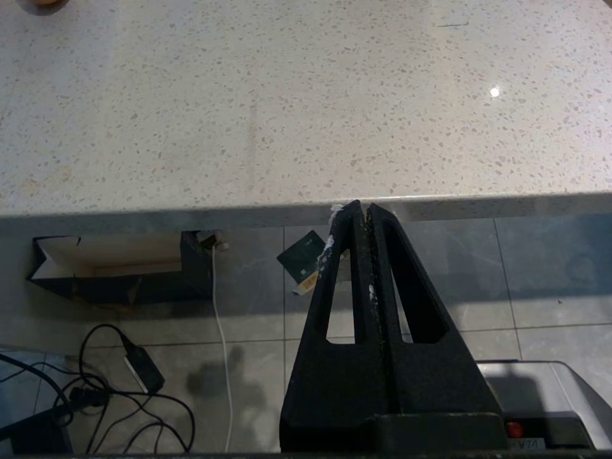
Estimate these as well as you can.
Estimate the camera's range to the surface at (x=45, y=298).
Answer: 104 centimeters.
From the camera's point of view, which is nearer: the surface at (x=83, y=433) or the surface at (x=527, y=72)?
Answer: Looks like the surface at (x=527, y=72).
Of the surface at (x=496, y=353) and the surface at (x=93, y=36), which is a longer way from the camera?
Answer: The surface at (x=496, y=353) is further away.
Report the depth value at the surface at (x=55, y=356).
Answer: Maybe 108 centimeters.
